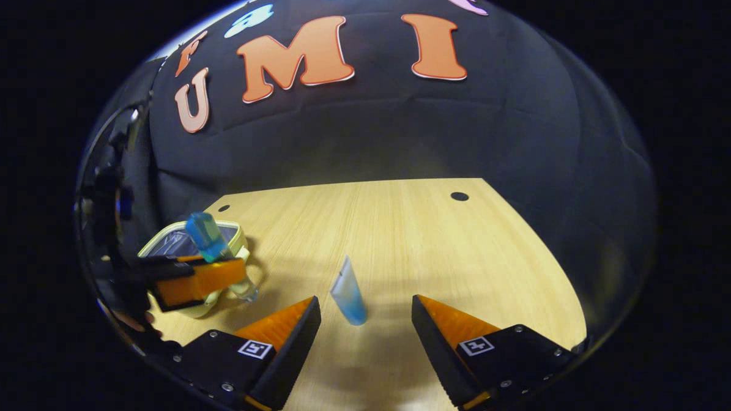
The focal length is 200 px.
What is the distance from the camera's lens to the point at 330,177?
2.235 feet

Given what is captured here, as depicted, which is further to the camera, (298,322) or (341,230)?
(341,230)

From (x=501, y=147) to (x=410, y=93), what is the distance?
0.37 m

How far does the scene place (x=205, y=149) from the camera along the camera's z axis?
57.5 centimetres

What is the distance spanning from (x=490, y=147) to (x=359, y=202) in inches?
19.41

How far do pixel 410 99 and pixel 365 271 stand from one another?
1.689 feet

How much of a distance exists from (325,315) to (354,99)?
1.923 feet

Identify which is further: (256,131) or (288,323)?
(256,131)

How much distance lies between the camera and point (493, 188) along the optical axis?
25.08 inches

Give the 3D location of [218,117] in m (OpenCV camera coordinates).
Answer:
(-0.530, -0.379, 0.490)

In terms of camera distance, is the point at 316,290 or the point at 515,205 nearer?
the point at 316,290

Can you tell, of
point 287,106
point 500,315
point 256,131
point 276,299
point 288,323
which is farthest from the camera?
point 256,131

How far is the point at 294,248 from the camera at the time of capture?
409 millimetres

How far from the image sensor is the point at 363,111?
20.20 inches

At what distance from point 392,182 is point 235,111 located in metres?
0.62

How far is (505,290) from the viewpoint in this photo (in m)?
0.23

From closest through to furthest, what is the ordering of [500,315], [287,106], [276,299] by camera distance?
[500,315], [276,299], [287,106]

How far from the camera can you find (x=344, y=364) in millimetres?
171

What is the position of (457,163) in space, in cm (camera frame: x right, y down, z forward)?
(31.1, -16.5, 60.4)

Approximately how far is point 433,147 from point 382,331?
576 mm

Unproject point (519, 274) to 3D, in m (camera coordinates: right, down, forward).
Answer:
(0.281, 0.135, 0.253)

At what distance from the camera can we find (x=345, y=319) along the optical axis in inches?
9.51

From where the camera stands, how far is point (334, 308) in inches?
10.33
